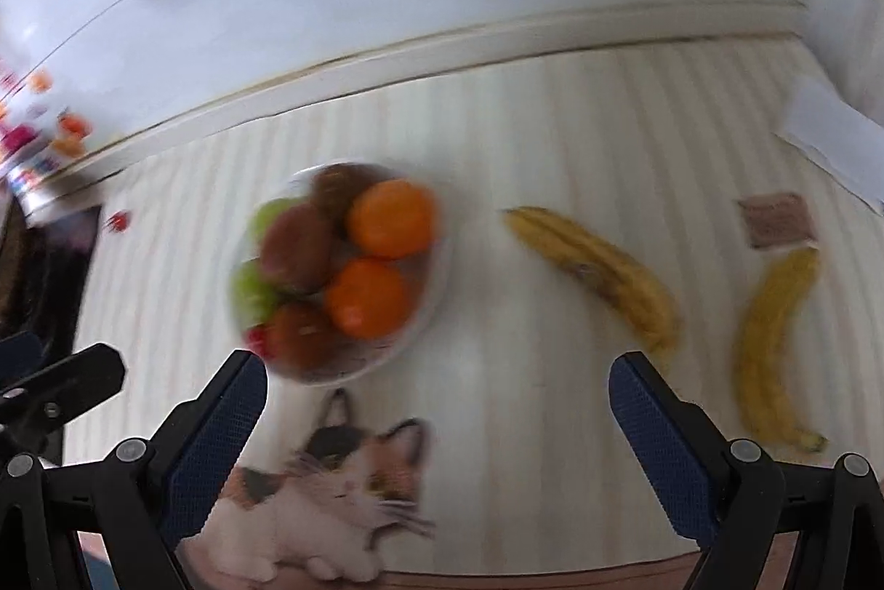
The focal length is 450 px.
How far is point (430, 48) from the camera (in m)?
0.445
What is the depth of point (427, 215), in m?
0.319
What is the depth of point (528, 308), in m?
0.338
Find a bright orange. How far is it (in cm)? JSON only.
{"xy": [392, 217], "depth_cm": 31.7}
